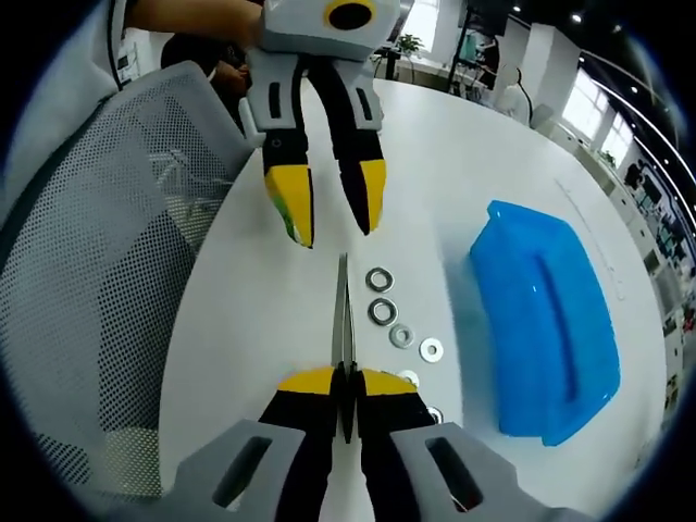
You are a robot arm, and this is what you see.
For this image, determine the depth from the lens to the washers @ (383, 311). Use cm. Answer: 14.7
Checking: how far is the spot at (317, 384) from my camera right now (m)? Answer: 0.086
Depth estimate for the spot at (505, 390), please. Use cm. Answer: 10.9
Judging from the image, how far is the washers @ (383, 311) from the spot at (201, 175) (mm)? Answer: 237
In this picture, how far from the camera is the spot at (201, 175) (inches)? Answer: 8.1
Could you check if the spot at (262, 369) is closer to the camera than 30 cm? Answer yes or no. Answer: Yes.
